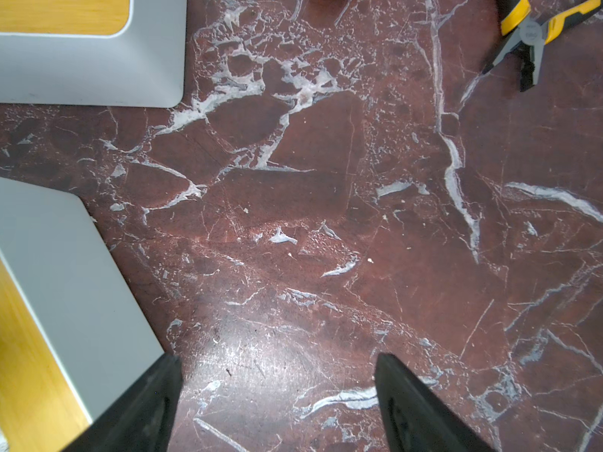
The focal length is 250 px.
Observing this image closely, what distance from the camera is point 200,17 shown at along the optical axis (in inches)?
9.19

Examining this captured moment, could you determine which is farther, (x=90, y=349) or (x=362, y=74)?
(x=362, y=74)

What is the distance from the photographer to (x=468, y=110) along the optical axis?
0.853 ft

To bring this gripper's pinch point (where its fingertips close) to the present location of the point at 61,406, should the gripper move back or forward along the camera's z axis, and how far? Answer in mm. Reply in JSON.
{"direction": "forward", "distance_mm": 33}

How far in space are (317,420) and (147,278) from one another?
19.9 cm

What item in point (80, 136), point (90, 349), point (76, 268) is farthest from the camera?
point (80, 136)

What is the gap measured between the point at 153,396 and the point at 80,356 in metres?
0.114

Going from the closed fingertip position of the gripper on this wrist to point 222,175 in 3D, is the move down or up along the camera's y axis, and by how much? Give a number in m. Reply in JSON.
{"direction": "up", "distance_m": 0.094}

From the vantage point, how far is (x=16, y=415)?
12.7 cm

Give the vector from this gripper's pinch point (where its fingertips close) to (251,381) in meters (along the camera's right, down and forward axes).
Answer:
(-0.038, 0.085, 0.138)

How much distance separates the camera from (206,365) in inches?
9.02

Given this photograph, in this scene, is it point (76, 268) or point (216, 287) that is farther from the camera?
point (216, 287)

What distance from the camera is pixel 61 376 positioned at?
5.04 inches

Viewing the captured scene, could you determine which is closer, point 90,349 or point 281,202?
point 90,349

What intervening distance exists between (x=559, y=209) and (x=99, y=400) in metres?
0.399

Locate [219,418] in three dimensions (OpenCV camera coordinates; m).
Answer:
(-0.076, 0.166, 0.230)

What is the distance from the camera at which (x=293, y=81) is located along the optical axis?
0.242 m

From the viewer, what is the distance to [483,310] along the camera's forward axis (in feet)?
0.846

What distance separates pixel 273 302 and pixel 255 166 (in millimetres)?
121

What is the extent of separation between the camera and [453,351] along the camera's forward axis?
0.833ft

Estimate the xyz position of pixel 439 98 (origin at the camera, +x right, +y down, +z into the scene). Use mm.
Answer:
(130, -114, 257)

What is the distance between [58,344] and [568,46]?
0.474m

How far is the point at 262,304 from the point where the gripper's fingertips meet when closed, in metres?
0.144

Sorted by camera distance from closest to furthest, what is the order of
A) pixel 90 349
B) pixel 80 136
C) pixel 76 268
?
pixel 90 349 → pixel 76 268 → pixel 80 136

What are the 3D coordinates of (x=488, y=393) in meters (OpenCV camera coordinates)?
(0.170, 0.144, 0.257)

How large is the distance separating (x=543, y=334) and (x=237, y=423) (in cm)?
29.4

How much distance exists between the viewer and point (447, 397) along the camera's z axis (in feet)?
0.828
